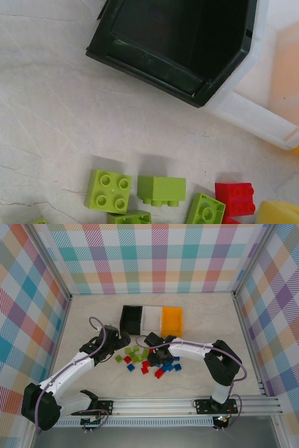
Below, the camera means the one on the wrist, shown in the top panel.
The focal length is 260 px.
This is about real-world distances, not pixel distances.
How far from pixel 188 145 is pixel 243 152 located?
7.5cm

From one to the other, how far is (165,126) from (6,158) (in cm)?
14.8

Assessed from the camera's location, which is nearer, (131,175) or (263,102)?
(131,175)

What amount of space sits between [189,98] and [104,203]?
12.1 centimetres

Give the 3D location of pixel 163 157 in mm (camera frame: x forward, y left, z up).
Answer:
(257, -13, -45)

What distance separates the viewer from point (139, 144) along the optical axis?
0.25 meters

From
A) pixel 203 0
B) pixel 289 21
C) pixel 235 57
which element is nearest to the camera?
pixel 235 57

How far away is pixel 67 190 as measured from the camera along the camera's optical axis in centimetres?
21.0

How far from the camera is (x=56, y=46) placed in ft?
0.76

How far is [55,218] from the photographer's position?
201 millimetres

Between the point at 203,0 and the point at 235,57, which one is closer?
the point at 235,57

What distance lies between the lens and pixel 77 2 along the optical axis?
24.8cm

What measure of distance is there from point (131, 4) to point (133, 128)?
0.13 meters

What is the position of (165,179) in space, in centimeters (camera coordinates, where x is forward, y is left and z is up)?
(21.8, -1.3, -5.7)

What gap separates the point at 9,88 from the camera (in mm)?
204

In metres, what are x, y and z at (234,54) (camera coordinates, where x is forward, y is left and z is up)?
(0.230, -0.072, 0.049)

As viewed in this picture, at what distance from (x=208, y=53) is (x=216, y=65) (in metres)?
0.03

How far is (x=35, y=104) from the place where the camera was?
0.21 m

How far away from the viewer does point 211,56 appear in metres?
0.27

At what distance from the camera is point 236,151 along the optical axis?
0.989 ft

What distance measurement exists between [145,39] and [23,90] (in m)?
0.13

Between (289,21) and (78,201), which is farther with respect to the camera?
(289,21)

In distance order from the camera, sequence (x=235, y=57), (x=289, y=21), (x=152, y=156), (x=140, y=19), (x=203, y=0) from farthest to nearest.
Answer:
1. (x=289, y=21)
2. (x=203, y=0)
3. (x=140, y=19)
4. (x=152, y=156)
5. (x=235, y=57)
